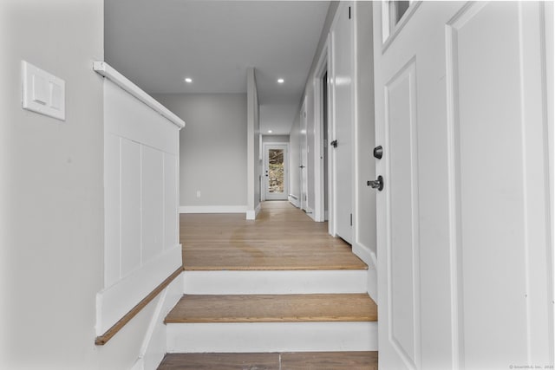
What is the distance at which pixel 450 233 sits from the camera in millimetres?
665

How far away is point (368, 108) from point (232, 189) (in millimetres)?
3858

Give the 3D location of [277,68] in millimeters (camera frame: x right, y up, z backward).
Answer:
(7, 1833, -4203)

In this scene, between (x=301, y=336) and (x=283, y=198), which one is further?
(x=283, y=198)

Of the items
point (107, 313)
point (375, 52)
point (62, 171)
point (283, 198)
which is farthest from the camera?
point (283, 198)

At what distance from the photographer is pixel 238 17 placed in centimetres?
290

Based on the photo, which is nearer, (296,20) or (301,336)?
(301,336)

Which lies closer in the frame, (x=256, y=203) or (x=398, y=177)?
(x=398, y=177)

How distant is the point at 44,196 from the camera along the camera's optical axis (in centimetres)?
64

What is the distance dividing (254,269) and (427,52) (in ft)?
4.17

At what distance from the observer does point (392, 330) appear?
3.20 feet

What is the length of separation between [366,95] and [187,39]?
2676mm

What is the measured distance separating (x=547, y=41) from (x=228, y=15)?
10.0 feet

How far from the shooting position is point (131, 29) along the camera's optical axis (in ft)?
10.1

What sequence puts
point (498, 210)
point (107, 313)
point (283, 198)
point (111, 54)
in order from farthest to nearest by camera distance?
point (283, 198)
point (111, 54)
point (107, 313)
point (498, 210)

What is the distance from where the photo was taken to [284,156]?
1038 centimetres

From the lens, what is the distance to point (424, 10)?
29.6 inches

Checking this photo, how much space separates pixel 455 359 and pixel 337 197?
1.83 meters

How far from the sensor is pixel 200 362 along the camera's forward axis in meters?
1.21

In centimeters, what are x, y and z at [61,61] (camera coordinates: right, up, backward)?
(-56, 32, -69)

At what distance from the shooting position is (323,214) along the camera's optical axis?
3.71 metres

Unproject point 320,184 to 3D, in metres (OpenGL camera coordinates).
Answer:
(0.59, 0.01, -3.66)

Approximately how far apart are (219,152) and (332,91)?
3150 millimetres
